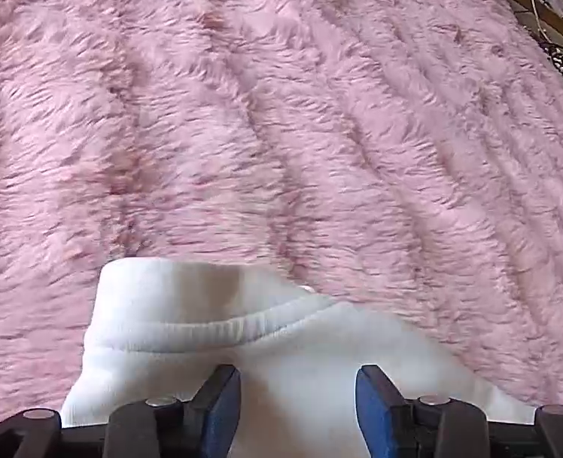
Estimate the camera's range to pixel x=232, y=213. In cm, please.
23.4 centimetres from the camera.
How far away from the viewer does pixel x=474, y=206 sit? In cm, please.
Close to 33.8 centimetres.
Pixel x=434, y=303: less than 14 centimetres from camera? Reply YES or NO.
NO
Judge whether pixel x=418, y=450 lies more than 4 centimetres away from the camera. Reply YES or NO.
YES
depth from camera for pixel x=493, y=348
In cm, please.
Looks like 25.7 centimetres.
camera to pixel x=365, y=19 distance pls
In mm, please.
The camera is 467 millimetres from pixel x=365, y=19.
